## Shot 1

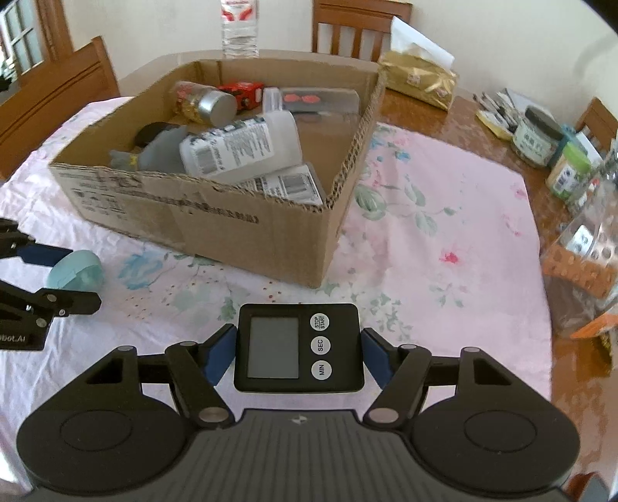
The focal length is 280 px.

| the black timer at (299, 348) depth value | 0.14 meters |
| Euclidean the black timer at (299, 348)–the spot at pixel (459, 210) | 0.21 meters |
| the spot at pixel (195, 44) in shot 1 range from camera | 1.06 meters |
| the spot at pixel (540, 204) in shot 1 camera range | 0.26 meters |
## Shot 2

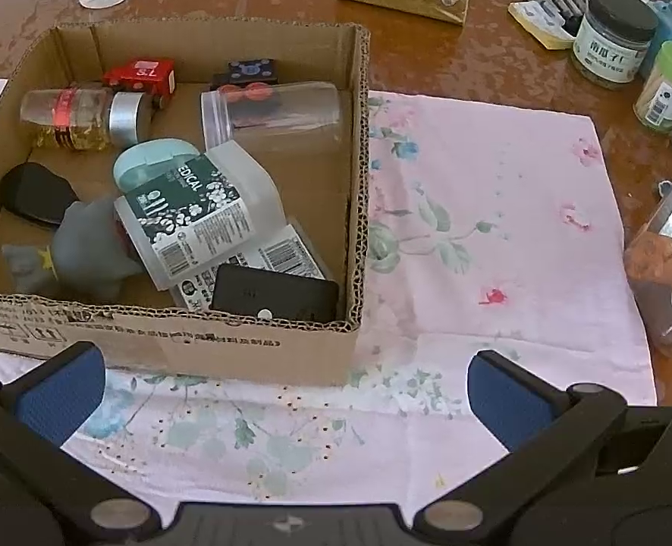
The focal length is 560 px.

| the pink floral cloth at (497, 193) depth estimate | 0.40 meters |
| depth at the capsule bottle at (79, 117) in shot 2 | 0.34 meters |
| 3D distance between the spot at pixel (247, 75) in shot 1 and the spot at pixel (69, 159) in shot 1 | 0.23 meters |
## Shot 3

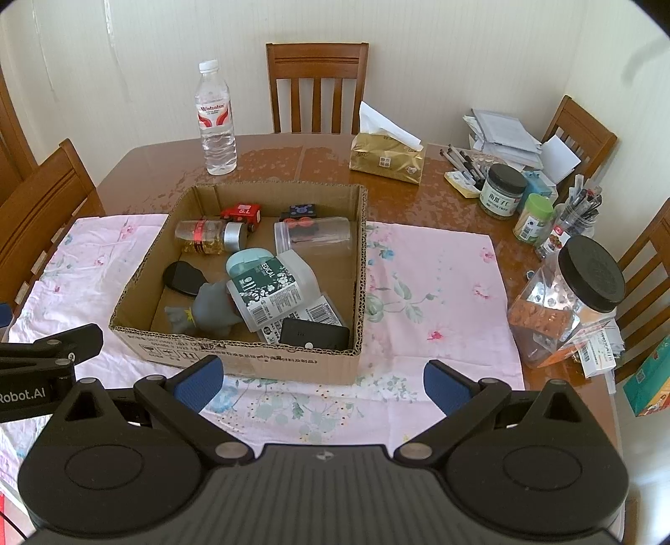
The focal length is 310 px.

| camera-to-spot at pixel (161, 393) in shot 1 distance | 0.15 meters |
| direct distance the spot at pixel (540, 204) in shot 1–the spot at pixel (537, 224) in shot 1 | 0.05 meters |
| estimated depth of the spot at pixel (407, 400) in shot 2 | 0.32 meters |
